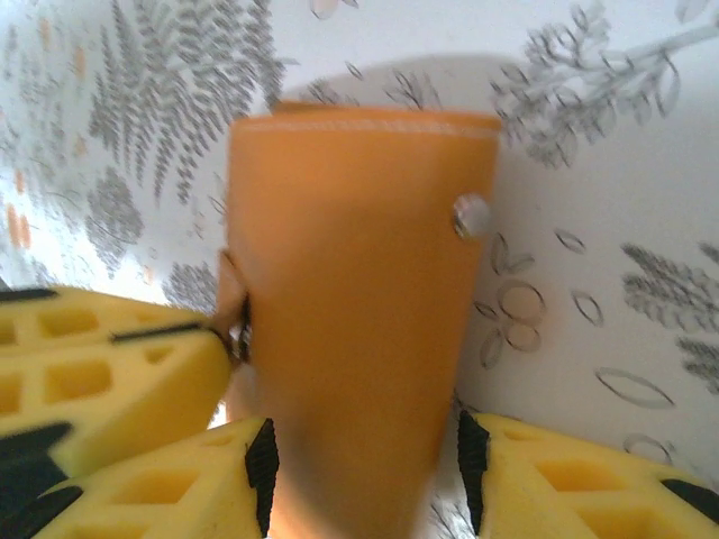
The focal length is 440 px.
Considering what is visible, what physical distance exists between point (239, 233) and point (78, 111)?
7.44 inches

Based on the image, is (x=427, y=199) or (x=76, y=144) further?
(x=76, y=144)

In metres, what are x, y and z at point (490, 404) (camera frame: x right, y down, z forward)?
(0.027, 0.028, 0.092)

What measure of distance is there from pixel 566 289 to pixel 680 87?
35mm

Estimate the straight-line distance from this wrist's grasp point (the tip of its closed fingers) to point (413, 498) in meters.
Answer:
0.02

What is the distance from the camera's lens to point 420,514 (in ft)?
0.33

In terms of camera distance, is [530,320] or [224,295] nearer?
[530,320]

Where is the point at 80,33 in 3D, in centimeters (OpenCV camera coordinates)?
(-14.2, -11.8, 21.7)

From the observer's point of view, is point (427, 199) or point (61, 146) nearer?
point (427, 199)

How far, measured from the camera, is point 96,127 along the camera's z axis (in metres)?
0.22

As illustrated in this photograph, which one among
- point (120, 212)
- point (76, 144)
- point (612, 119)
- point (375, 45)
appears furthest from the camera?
point (76, 144)

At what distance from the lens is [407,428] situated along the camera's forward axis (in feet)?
0.29

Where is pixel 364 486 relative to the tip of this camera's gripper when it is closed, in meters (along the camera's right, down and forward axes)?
(-0.001, 0.011, 0.000)

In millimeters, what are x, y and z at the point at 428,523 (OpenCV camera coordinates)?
(16, 63, 107)

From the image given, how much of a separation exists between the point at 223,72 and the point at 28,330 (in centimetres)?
9.5

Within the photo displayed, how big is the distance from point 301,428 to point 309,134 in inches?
2.49

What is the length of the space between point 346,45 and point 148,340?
81 mm

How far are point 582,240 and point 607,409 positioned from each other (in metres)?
0.03

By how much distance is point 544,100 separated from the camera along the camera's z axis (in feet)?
0.25

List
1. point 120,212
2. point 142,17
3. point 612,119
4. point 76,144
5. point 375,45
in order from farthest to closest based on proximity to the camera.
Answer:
point 76,144
point 120,212
point 142,17
point 375,45
point 612,119

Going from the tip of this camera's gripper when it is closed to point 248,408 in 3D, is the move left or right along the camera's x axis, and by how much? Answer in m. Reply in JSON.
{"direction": "left", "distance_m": 0.031}

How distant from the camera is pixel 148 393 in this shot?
78 millimetres

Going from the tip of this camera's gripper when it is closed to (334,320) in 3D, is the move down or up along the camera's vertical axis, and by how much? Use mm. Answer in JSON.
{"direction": "up", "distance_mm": 25}

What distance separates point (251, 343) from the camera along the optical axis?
10.9cm

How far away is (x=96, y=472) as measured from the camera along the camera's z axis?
68mm

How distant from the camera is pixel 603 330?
0.07 m

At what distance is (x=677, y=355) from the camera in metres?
0.07
